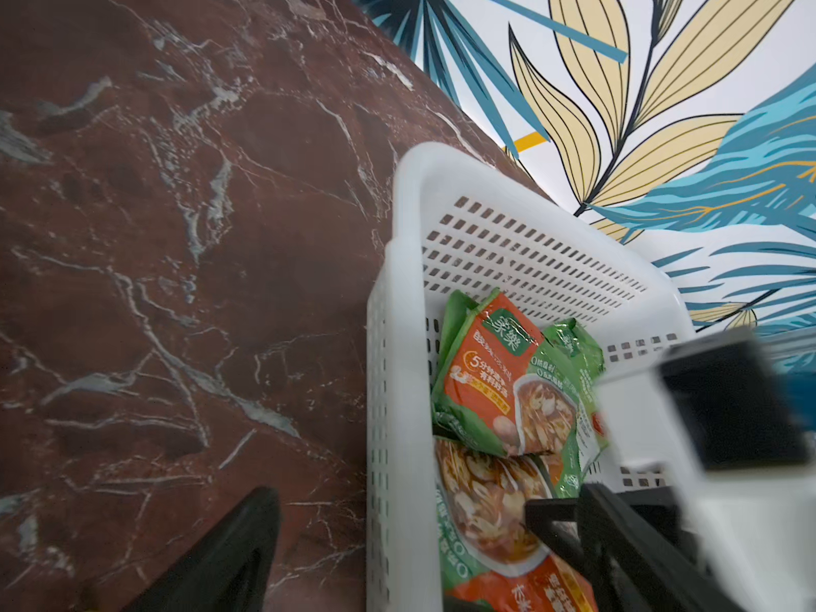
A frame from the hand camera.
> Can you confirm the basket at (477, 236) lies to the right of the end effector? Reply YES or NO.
YES
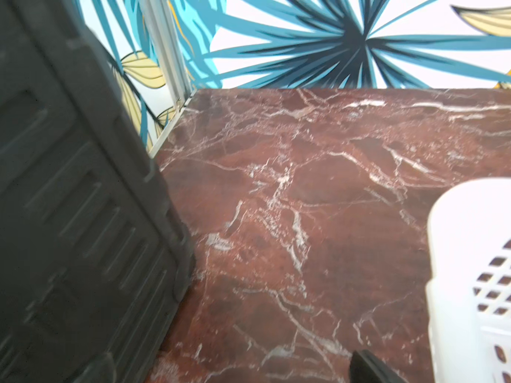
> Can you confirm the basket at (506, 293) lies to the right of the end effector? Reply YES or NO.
YES
